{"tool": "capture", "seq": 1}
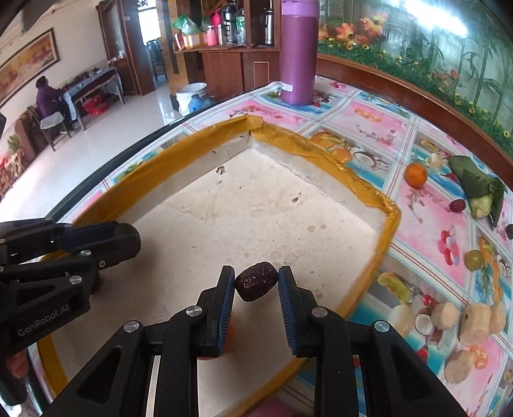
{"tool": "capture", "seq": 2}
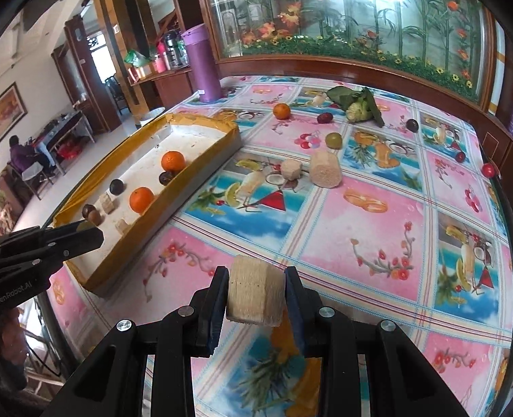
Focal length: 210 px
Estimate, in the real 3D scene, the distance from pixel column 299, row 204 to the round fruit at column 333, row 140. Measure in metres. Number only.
0.122
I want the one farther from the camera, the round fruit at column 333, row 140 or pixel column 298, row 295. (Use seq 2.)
round fruit at column 333, row 140
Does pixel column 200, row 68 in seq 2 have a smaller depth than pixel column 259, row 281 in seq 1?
no
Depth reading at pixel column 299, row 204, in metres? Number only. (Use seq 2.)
0.221
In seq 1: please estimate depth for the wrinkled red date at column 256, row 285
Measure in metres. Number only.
0.110
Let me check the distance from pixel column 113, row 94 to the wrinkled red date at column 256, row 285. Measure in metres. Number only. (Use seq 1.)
4.354
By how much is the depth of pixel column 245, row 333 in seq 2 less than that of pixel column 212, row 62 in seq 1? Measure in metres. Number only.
1.092
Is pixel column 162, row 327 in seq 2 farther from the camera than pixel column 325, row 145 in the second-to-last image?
no
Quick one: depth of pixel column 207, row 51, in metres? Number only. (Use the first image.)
1.178
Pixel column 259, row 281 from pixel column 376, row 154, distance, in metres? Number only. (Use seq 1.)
0.243
